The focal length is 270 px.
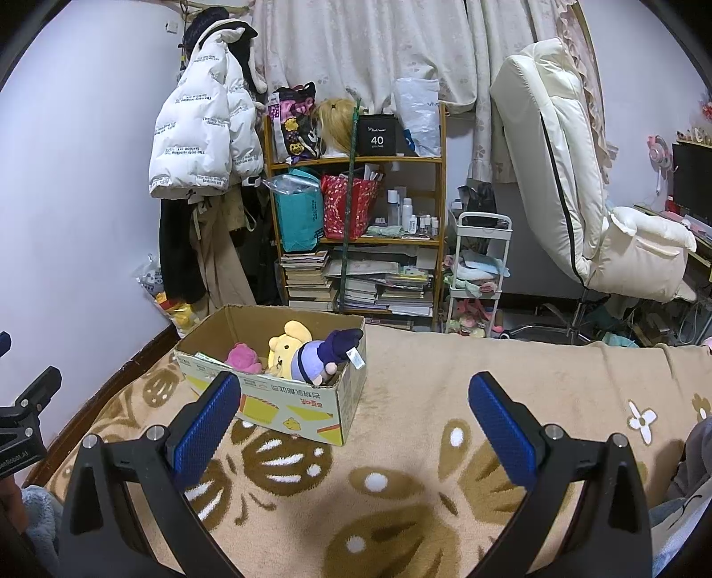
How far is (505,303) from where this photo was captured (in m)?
1.330

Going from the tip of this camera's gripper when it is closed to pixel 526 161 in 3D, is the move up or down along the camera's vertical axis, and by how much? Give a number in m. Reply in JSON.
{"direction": "up", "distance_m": 0.479}

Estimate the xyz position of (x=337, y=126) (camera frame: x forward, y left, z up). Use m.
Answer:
(0.910, 0.067, 0.645)

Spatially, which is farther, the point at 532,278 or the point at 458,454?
the point at 532,278

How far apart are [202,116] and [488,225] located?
101.2 cm

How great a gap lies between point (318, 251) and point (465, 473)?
3.257 ft

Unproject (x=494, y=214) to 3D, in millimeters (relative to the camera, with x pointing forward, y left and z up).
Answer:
(786, -454, 265)

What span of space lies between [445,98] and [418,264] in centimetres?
73.5

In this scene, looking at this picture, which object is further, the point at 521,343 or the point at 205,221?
the point at 205,221

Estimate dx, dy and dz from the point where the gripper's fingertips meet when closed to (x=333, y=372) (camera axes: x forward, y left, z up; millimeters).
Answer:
(148, 23, -44)

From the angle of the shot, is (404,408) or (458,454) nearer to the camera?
(458,454)

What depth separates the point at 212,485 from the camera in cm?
24.8

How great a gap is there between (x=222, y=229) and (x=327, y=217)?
444mm

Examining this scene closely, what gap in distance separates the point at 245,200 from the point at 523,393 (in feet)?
4.004

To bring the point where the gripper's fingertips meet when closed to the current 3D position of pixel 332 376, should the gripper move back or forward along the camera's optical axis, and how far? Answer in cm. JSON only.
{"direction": "forward", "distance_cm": 15.8}

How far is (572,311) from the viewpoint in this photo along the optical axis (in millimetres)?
1209

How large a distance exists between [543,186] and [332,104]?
815 mm

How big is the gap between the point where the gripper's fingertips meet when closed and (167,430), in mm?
89

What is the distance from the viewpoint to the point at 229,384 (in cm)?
9.5

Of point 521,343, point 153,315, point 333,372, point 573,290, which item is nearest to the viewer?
point 333,372

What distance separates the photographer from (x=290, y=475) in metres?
0.276

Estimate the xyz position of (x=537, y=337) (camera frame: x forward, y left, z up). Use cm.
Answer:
(100.0, -80.1, -18.4)

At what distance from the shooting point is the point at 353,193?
977 millimetres

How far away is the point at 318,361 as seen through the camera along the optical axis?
295 millimetres

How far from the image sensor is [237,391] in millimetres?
101

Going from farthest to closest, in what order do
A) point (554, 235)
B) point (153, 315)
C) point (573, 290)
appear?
point (573, 290) → point (153, 315) → point (554, 235)

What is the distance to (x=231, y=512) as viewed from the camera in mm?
221
